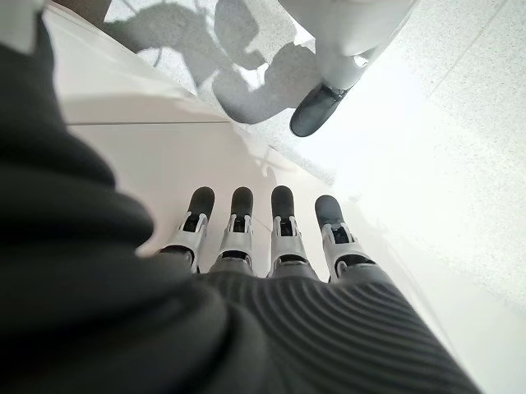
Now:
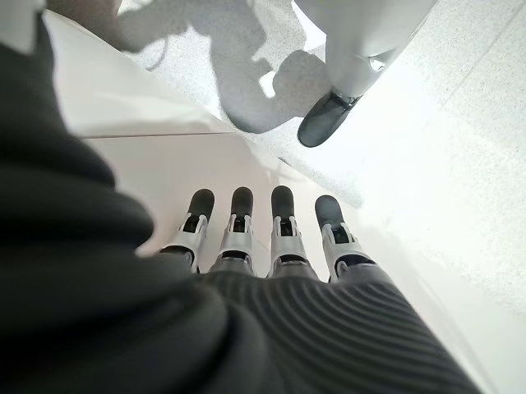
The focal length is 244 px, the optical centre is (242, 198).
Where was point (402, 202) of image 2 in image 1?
[387, 189]
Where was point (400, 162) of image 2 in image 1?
[386, 152]
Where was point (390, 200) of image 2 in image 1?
[376, 188]
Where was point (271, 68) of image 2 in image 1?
[265, 59]
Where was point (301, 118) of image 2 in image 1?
[293, 109]
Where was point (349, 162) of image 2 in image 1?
[339, 151]
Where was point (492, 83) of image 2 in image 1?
[474, 76]
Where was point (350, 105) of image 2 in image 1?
[340, 96]
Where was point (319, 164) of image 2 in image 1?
[310, 153]
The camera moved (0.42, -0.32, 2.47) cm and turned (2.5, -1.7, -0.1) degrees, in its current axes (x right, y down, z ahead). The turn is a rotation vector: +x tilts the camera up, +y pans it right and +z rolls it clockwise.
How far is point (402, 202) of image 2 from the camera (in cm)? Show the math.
Match in image 1: (387, 189)
Lens distortion: small
With the camera's turn undone = (387, 189) rotated by (-2.5, 1.7, 0.1) degrees = (397, 200)
Shift in x = 397 - 402 = -5 px, too small to triangulate
Estimated depth: about 55.5 cm
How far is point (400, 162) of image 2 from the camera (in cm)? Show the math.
Match in image 1: (386, 152)
Lens distortion: small
With the camera's turn undone = (386, 152) rotated by (-2.5, 1.7, 0.1) degrees = (395, 162)
Shift in x = 395 - 400 = -5 px, too small to triangulate
Estimated depth: about 53.7 cm
